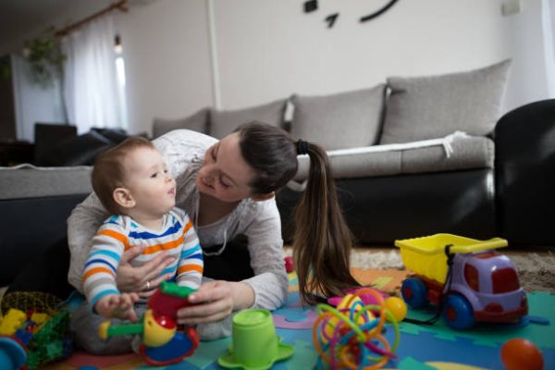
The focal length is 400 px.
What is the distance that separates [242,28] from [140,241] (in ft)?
10.00

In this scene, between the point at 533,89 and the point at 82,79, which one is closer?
the point at 533,89

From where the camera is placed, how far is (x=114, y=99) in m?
4.61

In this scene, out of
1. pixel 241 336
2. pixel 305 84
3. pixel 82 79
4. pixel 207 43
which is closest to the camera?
pixel 241 336

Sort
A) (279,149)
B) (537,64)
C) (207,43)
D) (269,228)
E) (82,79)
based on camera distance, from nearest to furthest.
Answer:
(279,149) < (269,228) < (537,64) < (207,43) < (82,79)

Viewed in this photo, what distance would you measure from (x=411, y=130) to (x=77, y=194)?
1.80 meters

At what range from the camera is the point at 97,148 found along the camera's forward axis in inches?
84.2

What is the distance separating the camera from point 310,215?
109 centimetres

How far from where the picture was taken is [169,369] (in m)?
0.80

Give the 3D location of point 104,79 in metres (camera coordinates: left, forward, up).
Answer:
(1.97, 4.59, 1.21)

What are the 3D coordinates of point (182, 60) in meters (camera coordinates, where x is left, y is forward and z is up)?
(0.95, 4.00, 1.24)

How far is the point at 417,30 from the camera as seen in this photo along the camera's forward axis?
2.72 metres

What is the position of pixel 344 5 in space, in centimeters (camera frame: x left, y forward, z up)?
(-50, 298, 134)

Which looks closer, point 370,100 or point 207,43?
point 370,100

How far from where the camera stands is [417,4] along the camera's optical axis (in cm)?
270

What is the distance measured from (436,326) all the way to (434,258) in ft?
0.51

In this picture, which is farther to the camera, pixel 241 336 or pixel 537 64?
pixel 537 64

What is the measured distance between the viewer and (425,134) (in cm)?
223

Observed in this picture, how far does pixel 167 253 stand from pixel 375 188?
3.95ft

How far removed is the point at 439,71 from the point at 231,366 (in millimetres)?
2497

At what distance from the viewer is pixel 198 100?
3.94 metres

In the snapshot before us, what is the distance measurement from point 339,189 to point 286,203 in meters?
0.27

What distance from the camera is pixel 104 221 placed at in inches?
38.5
